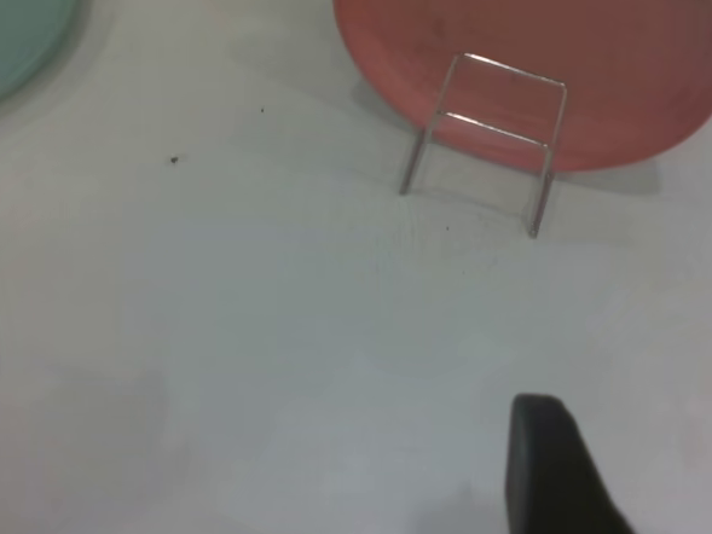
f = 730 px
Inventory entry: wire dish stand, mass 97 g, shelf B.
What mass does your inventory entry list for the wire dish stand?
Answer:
97 g
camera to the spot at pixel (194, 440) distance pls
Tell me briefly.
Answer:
Estimated at 0.423 metres.
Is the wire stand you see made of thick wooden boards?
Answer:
No, the stand is made of thin metal wire.
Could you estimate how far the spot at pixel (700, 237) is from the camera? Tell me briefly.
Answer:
That's 0.458 metres.
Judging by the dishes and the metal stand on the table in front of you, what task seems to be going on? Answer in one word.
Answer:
Organizing
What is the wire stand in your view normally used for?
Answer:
It is normally used for holding dishes upright.
